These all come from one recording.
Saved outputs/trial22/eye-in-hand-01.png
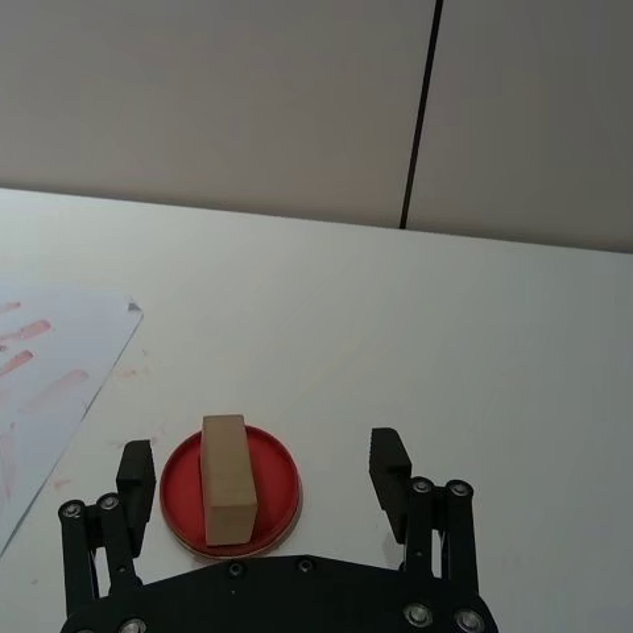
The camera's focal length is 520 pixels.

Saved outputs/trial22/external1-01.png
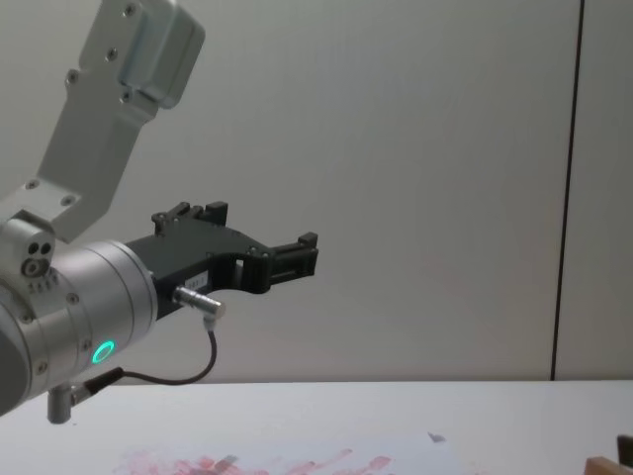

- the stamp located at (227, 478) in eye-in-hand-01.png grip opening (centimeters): 2.3
